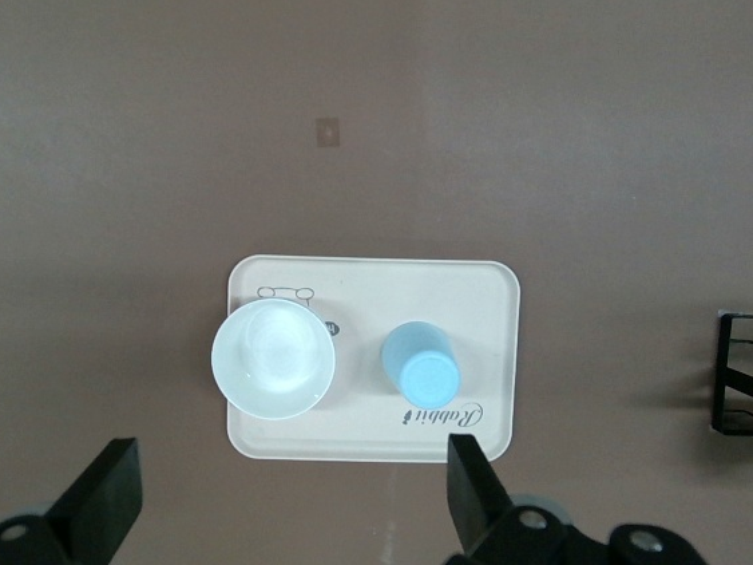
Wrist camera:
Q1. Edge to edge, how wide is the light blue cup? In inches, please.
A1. 2.5 in

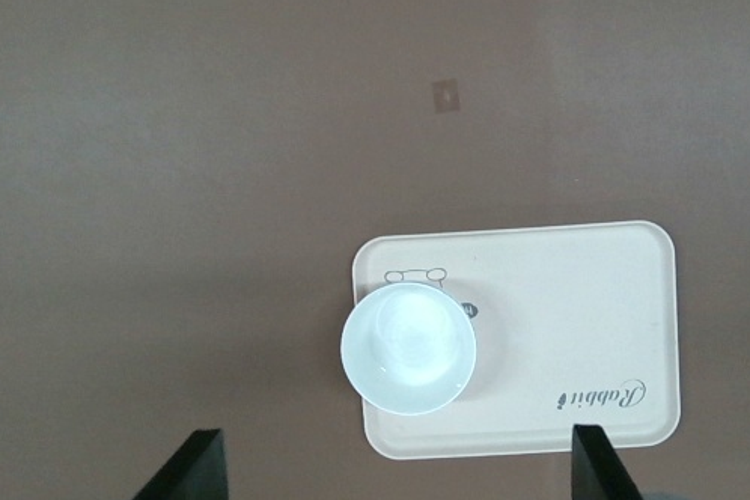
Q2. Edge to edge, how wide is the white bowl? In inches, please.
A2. 4.7 in

